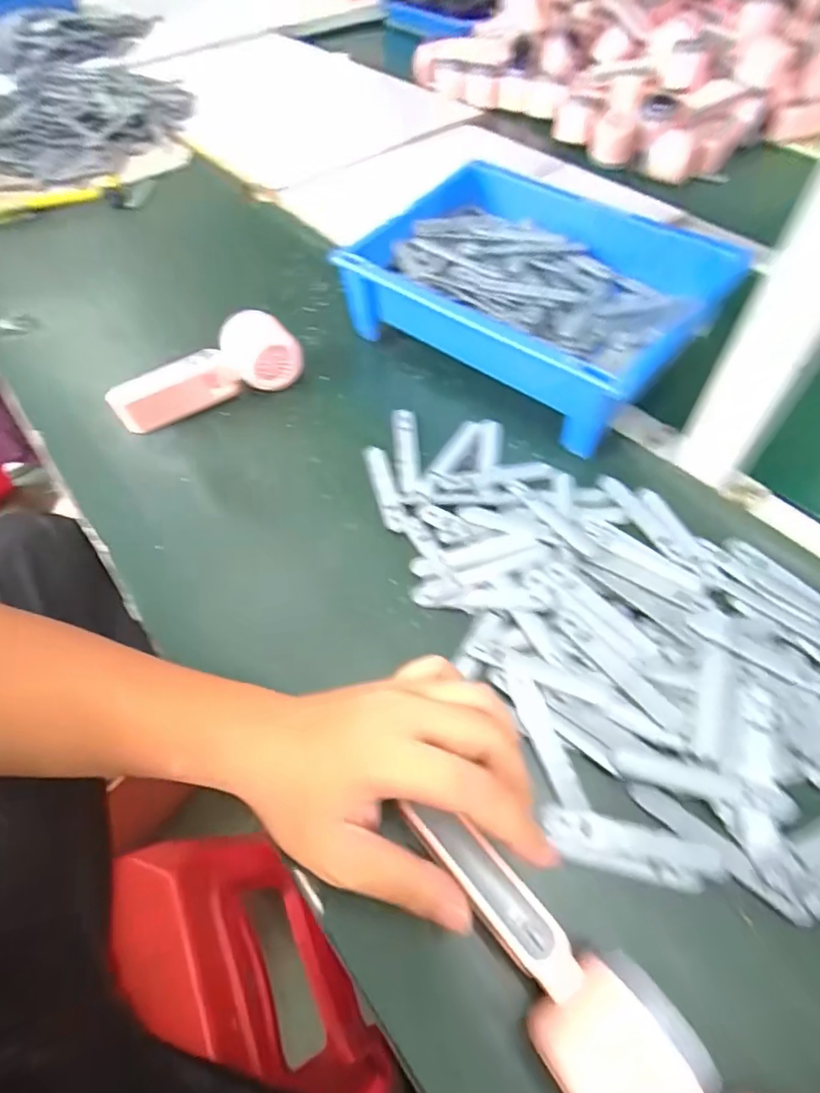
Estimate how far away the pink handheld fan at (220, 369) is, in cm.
50.4
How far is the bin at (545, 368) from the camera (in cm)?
49.9
